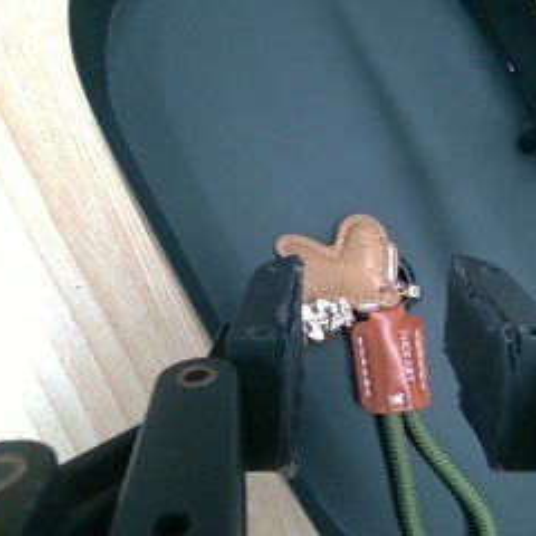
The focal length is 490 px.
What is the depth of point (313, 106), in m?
0.191
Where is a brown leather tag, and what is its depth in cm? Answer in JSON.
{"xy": [389, 333], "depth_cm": 16.6}
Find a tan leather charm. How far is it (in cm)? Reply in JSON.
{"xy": [353, 264], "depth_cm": 17.1}
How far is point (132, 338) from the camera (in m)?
0.175
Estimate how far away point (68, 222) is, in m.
0.177
